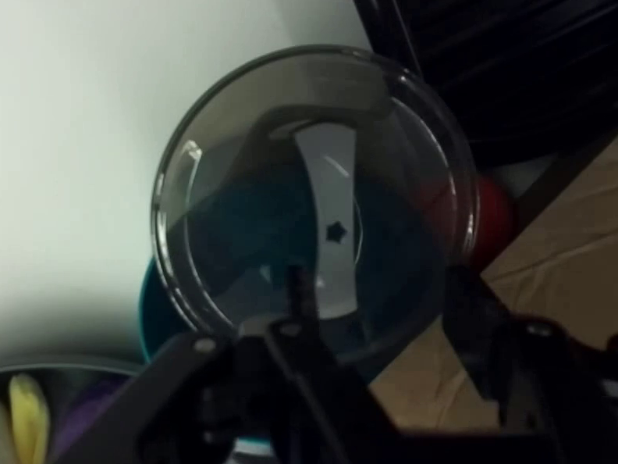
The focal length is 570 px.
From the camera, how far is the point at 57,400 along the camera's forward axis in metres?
0.264

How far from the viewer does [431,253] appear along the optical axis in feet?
0.676

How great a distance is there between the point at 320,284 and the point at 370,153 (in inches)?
1.79

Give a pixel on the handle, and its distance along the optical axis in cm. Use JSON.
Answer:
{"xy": [333, 219], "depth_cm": 18.0}

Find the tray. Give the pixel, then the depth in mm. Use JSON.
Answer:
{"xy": [539, 40], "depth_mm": 270}

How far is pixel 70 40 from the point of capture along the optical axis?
233 mm

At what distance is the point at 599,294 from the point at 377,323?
75 mm

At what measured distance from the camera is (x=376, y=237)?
0.638ft

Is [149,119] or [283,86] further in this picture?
[149,119]

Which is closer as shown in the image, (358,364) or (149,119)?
(358,364)

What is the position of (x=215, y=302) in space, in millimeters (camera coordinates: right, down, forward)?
(-31, 23, 185)

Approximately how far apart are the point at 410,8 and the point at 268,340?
0.608 feet

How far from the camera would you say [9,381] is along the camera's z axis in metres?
0.257

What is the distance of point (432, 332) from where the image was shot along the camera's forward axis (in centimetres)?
21.6

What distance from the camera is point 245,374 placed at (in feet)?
0.388

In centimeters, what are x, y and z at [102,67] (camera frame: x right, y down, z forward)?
(-8.8, -7.0, 23.9)

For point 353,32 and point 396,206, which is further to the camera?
point 353,32

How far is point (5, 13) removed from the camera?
0.737ft

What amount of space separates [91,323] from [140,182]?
78 mm
